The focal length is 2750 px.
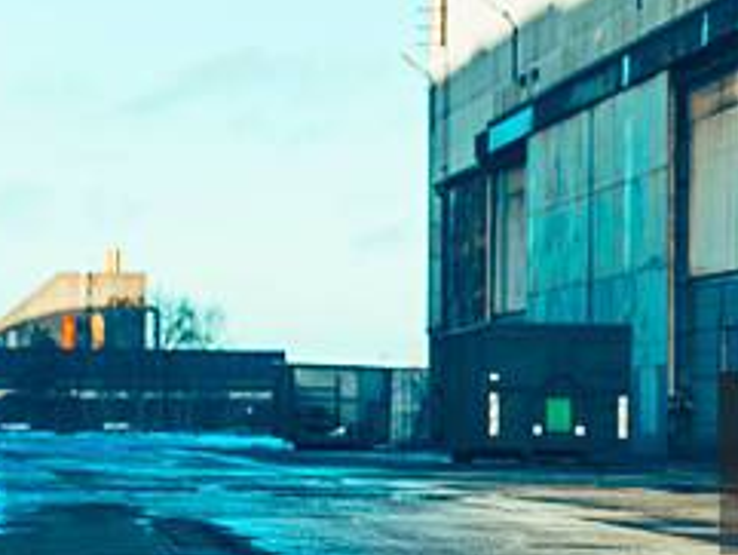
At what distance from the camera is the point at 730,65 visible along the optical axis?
6066cm

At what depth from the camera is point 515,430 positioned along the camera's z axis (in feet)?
170

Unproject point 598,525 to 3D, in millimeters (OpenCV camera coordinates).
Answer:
(1750, 1893, 20900)

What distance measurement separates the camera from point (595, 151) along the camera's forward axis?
233 feet

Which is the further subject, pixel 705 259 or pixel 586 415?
pixel 705 259

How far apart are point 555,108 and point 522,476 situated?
115ft

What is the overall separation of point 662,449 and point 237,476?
26.0 m

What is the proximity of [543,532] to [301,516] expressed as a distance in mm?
3218

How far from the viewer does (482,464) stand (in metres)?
52.4

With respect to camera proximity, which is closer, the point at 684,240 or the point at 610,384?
the point at 610,384

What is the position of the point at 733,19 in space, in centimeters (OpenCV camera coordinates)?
(775, -548, 5810)

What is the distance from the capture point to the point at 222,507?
2463 centimetres

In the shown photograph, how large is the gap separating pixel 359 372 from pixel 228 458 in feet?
57.9

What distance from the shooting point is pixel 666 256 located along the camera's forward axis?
6349 centimetres

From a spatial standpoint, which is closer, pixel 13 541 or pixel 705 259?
pixel 13 541

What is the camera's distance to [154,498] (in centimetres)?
2734

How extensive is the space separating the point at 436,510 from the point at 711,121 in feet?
129

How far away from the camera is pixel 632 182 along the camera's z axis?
67389 millimetres

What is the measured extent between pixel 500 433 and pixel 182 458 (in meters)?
6.51

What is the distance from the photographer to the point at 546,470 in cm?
4724

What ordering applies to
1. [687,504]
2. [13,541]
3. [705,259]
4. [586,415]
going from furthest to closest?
[705,259]
[586,415]
[687,504]
[13,541]

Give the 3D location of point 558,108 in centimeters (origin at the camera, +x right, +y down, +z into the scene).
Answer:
(516, -459, 7460)

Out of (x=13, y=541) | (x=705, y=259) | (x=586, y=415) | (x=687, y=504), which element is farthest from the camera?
(x=705, y=259)
